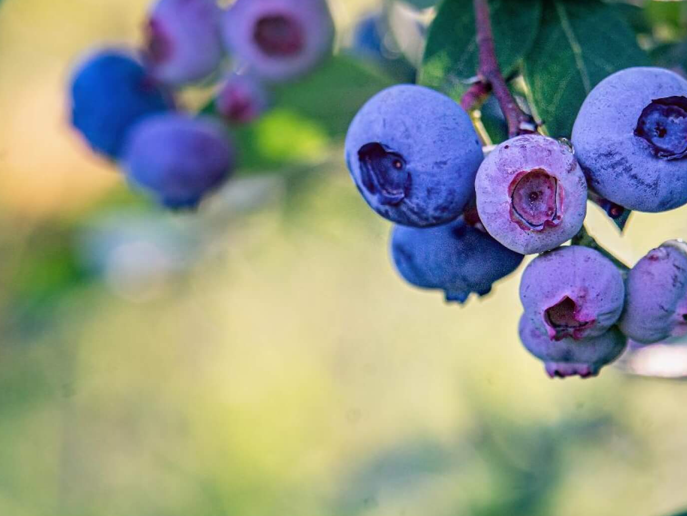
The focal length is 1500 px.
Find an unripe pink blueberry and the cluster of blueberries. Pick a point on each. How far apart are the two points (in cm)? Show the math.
Unripe pink blueberry: at (531, 194), depth ~ 15.5 cm
Cluster of blueberries: at (546, 208), depth ~ 15.4 cm
Difference in the image plane ~ 0.2 cm
Depth difference = 15.5 - 15.4 = 0.1 cm
Total distance = sqrt(difference in the image plane**2 + depth difference**2) = sqrt(0.2**2 + 0.1**2) = 0.2 cm
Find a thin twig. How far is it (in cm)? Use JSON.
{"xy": [495, 70], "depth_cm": 17.1}
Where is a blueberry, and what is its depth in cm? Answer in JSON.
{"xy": [647, 139], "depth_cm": 15.5}
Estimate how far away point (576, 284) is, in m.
0.157
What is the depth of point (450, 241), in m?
0.170
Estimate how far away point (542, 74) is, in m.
0.179
